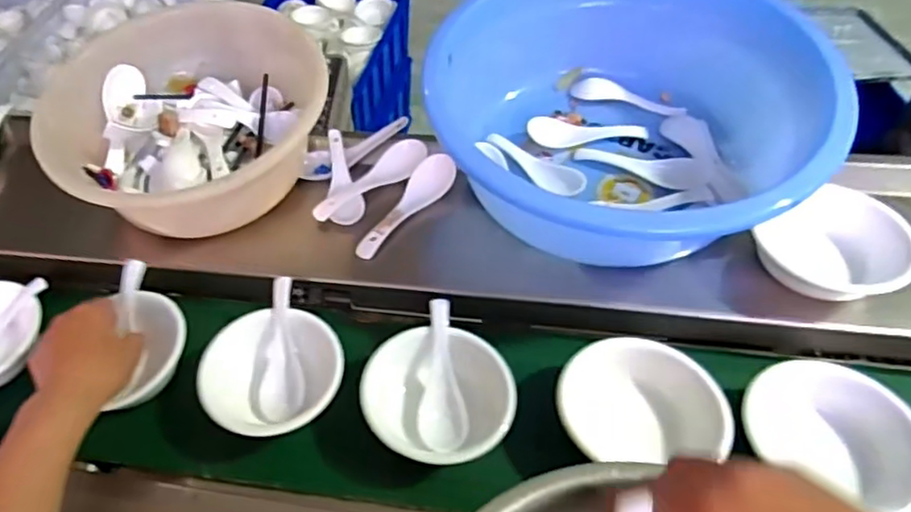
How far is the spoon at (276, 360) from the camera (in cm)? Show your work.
Opposite edges: (277, 277), (276, 424)
True span parallel to the image plane ≈ 12.4 cm
Span in the image = √((277 - 276)² + (424 - 277)²) = 147 px
Focal length ≈ 640 px
Depth = focal length × true span / span in the image = 640 × 12.4 / 147 = 54.0 cm
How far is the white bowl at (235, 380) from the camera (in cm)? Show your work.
Opposite edges: (196, 373), (343, 372)
True span parallel to the image plane ≈ 12.2 cm
Span in the image = √((343 - 196)² + (373 - 372)²) = 147 px
Depth = focal length × true span / span in the image = 640 × 12.2 / 147 = 53.1 cm
